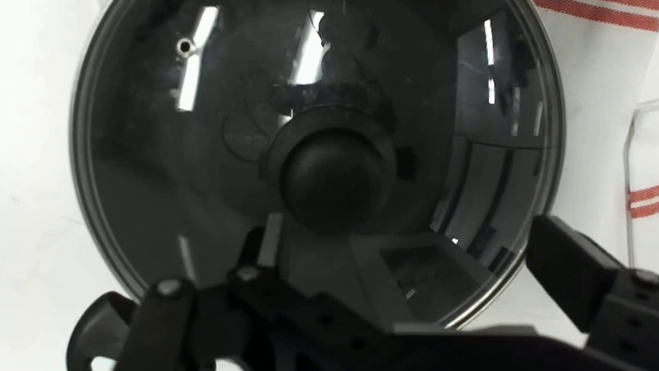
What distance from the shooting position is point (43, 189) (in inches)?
13.77

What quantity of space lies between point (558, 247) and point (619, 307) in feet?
0.144

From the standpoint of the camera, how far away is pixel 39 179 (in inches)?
13.67

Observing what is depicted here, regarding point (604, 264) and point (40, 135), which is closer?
point (604, 264)

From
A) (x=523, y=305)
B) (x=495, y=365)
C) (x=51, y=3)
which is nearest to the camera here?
(x=495, y=365)

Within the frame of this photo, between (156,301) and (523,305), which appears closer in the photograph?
(156,301)

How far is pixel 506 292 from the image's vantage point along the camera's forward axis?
1.281 feet

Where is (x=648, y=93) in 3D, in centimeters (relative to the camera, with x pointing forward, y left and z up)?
(34.7, -25.3, 7.3)

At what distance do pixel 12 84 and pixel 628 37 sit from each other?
0.470 m

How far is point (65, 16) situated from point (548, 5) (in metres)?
0.356

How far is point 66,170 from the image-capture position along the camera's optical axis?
34.7cm

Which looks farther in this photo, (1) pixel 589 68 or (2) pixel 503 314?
(2) pixel 503 314

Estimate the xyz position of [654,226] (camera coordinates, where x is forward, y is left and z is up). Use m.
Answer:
(0.382, -0.282, -0.035)

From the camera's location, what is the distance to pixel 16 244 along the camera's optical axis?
360mm

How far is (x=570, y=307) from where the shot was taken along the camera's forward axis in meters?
0.135

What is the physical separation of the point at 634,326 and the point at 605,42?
0.317 meters

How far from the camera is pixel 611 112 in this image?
0.349 m

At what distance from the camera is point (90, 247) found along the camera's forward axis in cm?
36.6

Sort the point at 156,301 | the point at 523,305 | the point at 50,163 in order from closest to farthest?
the point at 156,301 → the point at 50,163 → the point at 523,305

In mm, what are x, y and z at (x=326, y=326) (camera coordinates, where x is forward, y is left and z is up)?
(90, 1, -29)

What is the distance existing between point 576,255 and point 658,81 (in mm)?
302

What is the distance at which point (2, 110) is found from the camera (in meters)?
0.330
